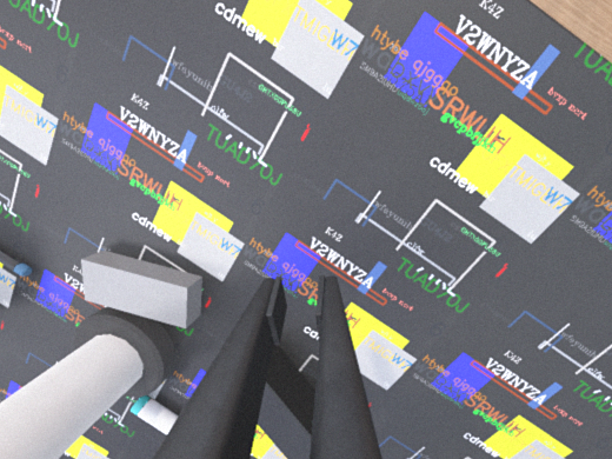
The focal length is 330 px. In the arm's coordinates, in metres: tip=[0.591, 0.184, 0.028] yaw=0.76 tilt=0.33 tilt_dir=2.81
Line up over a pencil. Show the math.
Pencil: pixel (0, 255)
Going straight down, the gripper lands at: (348, 216)
Offset right in the picture ≈ -0.316 m
Offset up in the picture ≈ -0.039 m
Picture right, in the arm's axes = (cos(yaw), sin(yaw)) = (cos(0.76), sin(0.76)) = (0.725, 0.689)
Picture up, in the arm's axes = (-sin(yaw), cos(yaw)) = (-0.689, 0.725)
Move = offset right × picture right + offset up × picture up = -0.316 × (0.725, 0.689) + (-0.039) × (-0.689, 0.725) = (-0.202, -0.246) m
Goal = tip + move = (0.591, 0.184) + (-0.202, -0.246) = (0.389, -0.062) m
Length of the move = √((-0.202)² + (-0.246)²) = 0.318 m
Lined up before the move (within 0.02 m)? 0.318 ≥ 0.02, so no
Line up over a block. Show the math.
Block: pixel (287, 408)
Going straight down, the gripper lands at: (348, 216)
Offset right in the picture ≈ -0.046 m
Offset up in the picture ≈ -0.145 m
Picture right, in the arm's axes = (cos(yaw), sin(yaw)) = (cos(0.76), sin(0.76)) = (0.725, 0.689)
Picture up, in the arm's axes = (-sin(yaw), cos(yaw)) = (-0.689, 0.725)
Move = offset right × picture right + offset up × picture up = -0.046 × (0.725, 0.689) + (-0.145) × (-0.689, 0.725) = (0.067, -0.137) m
Goal = tip + move = (0.591, 0.184) + (0.067, -0.137) = (0.658, 0.047) m
Length of the move = √(0.067² + (-0.137)²) = 0.153 m
Lined up before the move (within 0.02 m)? 0.153 ≥ 0.02, so no
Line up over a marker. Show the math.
Marker: pixel (154, 413)
Going straight down, the gripper lands at: (348, 216)
Offset right in the picture ≈ -0.196 m
Offset up in the picture ≈ -0.199 m
Picture right, in the arm's axes = (cos(yaw), sin(yaw)) = (cos(0.76), sin(0.76)) = (0.725, 0.689)
Picture up, in the arm's axes = (-sin(yaw), cos(yaw)) = (-0.689, 0.725)
Move = offset right × picture right + offset up × picture up = -0.196 × (0.725, 0.689) + (-0.199) × (-0.689, 0.725) = (-0.005, -0.279) m
Goal = tip + move = (0.591, 0.184) + (-0.005, -0.279) = (0.586, -0.095) m
Length of the move = √((-0.005)² + (-0.279)²) = 0.279 m
Lined up before the move (within 0.02 m)? 0.279 ≥ 0.02, so no
